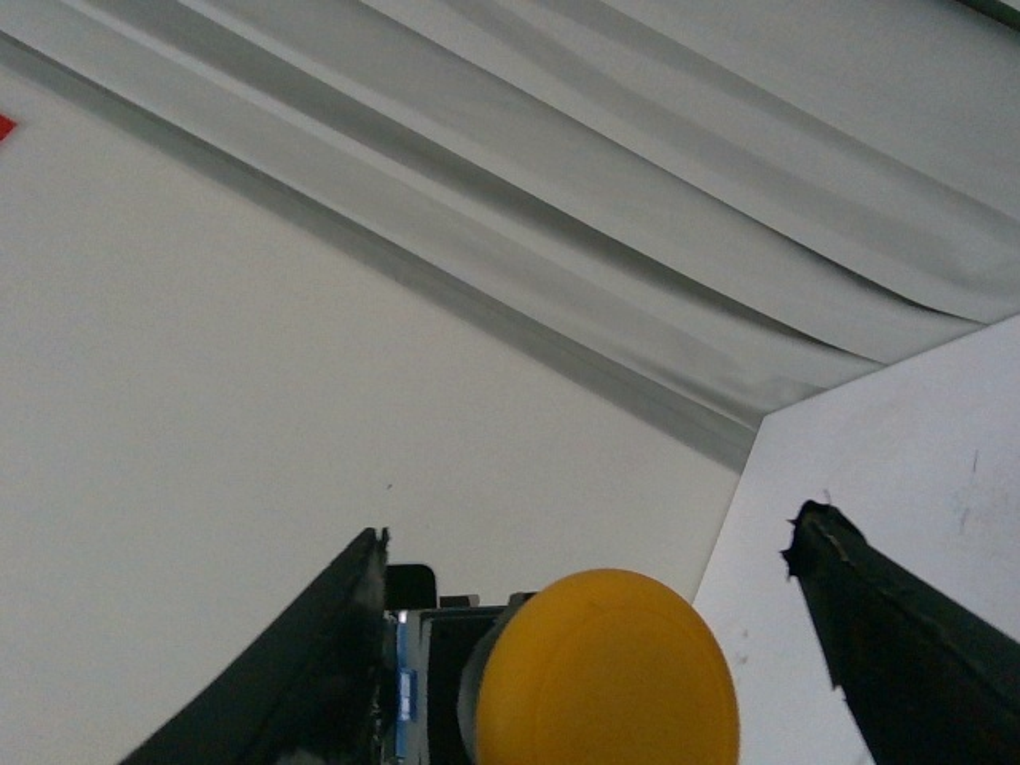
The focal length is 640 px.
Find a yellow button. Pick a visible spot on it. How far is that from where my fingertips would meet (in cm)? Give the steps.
Where the fingertips would meet: pixel (561, 532), depth ≈ 10.0 cm
Yellow button: pixel (608, 673), depth ≈ 7.3 cm
Forward = object depth − fingertip depth = 7.3 − 10.0 = -2.7 cm
Right of the fingertips ≈ 0.3 cm
Down from the fingertips ≈ 1.0 cm
Total distance = √(forward² + right² + down²) = √((-2.7)² + 0.3² + 1.0²) = 2.9 cm
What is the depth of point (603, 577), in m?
0.079
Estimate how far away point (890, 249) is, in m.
0.501
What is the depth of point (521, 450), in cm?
82.8
